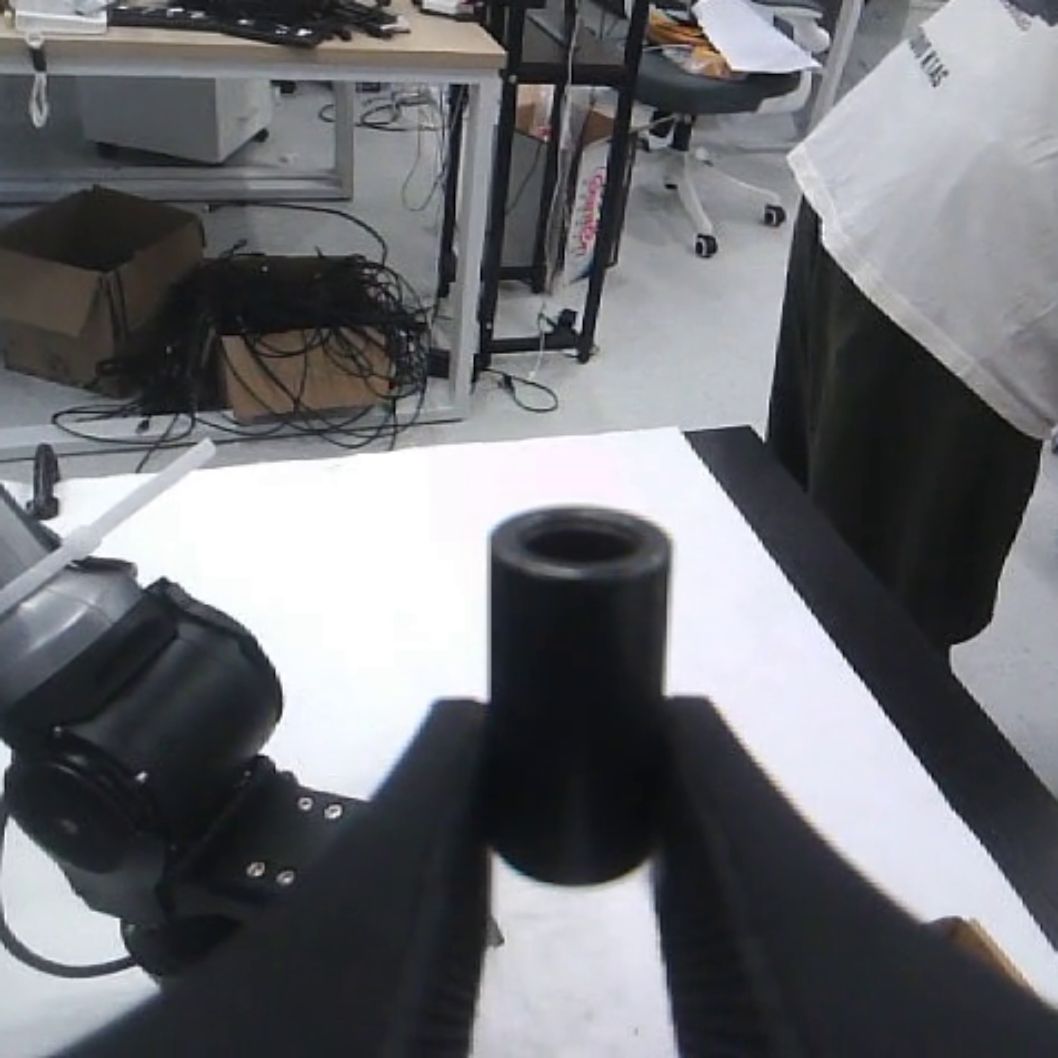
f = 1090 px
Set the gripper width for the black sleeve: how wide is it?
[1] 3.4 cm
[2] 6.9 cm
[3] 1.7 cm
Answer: [3]
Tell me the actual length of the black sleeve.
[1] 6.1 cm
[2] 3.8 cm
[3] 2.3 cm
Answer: [2]
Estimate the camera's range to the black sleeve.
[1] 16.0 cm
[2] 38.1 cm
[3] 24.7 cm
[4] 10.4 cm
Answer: [4]
